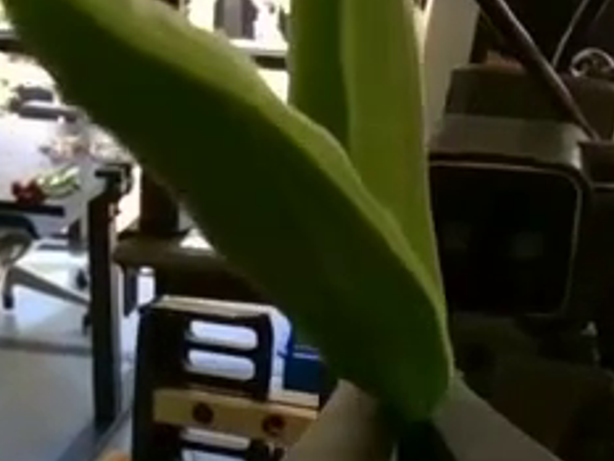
<question>Of the point at <162, 114> and the point at <169, 425>, which sits deeper in the scene? Reply in plain English.</question>
<answer>My answer is the point at <169, 425>.</answer>
<question>What margin of depth does the point at <288, 367> have over the point at <180, 88>? Reply in plain English.</question>
<answer>It's 16.4 cm farther away.</answer>
<question>Which is farther away in this picture, the point at <201, 90> or the point at <48, 454>? Reply in plain English.</question>
<answer>The point at <48, 454> lies farther out.</answer>
<question>Length of the straight line joining the point at <201, 90> and the point at <169, 425>? Reply in plain English.</question>
<answer>Approximately 18.1 cm.</answer>
<question>Measure the straight-line distance from the point at <162, 114> to the point at <180, 88>. Reply in plain English.</question>
<answer>It comes to 0.3 cm.</answer>
